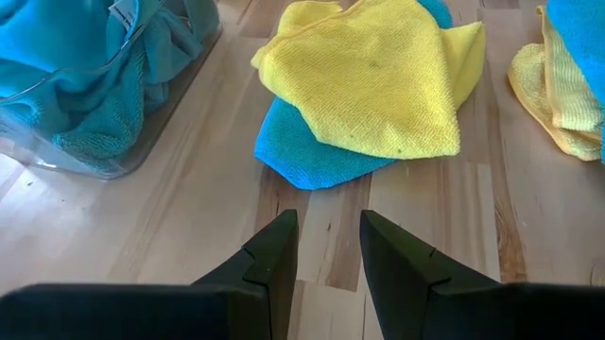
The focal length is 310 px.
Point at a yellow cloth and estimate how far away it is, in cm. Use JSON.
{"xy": [376, 72], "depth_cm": 24.1}
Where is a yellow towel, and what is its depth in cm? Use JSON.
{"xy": [526, 72], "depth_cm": 25.9}
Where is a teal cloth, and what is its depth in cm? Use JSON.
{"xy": [106, 66], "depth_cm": 22.9}
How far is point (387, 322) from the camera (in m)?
0.08
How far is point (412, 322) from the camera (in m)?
0.07
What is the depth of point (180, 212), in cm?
24.0
